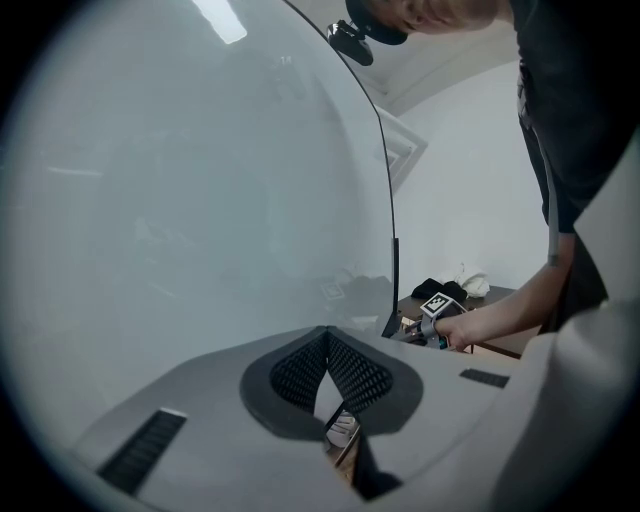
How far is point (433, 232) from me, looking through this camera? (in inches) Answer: Approx. 49.4 inches
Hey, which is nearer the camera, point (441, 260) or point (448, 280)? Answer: Point (448, 280)
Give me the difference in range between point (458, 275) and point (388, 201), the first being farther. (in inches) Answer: Approx. 11.7 inches
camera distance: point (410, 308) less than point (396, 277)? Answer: No
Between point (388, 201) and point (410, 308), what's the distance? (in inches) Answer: Approx. 25.1 inches
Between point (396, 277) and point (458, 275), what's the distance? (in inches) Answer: Approx. 26.0 inches
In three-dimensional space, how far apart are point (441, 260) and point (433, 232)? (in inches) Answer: Approx. 10.9 inches
